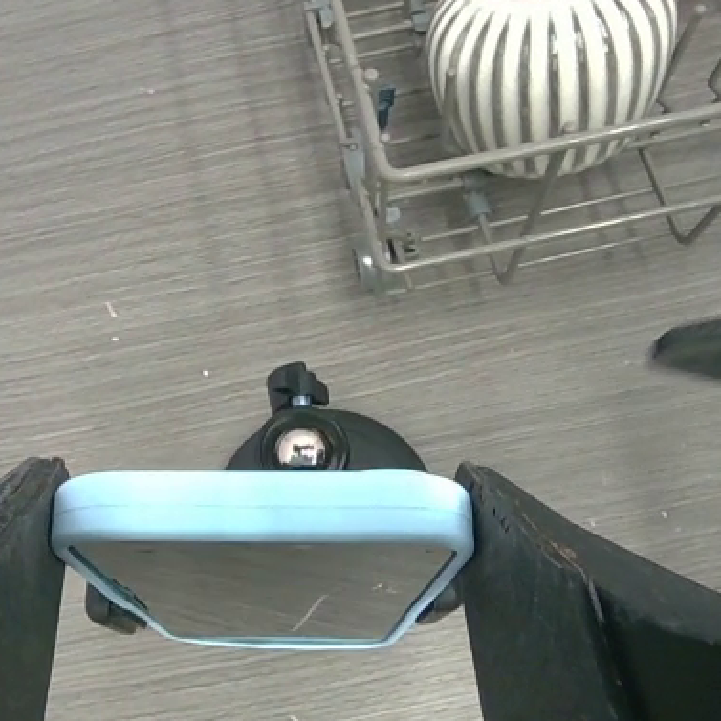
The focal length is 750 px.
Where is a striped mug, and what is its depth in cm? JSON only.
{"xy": [551, 41], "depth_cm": 28.3}
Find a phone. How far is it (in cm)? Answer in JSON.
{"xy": [232, 559], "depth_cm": 12.8}
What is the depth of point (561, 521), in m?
0.11
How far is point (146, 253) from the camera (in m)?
0.42
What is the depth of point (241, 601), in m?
0.16
